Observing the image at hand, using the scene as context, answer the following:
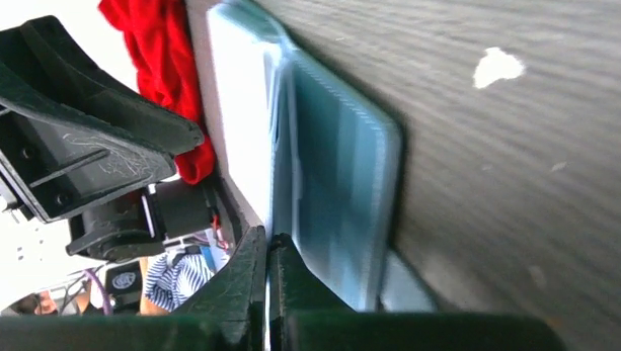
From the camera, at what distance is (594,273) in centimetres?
6.9

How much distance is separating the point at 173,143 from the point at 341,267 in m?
0.138

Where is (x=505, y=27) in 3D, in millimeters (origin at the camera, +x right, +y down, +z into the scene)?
(31, -24, 74)

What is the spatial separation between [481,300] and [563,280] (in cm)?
2.4

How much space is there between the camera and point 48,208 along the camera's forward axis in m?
0.223

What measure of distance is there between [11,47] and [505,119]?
25.7 centimetres

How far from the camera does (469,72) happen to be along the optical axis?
0.274 ft

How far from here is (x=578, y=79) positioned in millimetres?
64

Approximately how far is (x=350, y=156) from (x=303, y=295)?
52mm

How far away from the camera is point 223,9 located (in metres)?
0.233

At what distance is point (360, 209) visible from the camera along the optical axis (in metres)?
0.130

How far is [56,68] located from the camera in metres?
0.241

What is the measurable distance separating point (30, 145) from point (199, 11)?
169mm

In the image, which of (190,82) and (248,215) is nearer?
(248,215)

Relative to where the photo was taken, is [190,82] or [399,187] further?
[190,82]

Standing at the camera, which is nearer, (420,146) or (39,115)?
(420,146)

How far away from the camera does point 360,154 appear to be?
12.2 centimetres

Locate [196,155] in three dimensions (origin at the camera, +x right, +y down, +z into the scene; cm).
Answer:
(-11.9, -2.1, 44.6)

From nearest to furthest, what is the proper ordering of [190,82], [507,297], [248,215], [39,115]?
[507,297], [39,115], [248,215], [190,82]

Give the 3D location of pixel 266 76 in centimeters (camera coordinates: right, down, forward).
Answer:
(-1.9, -4.1, 18.3)

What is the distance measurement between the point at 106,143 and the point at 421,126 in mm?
169

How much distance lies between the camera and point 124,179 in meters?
0.223

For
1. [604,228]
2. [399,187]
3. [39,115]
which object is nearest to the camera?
[604,228]
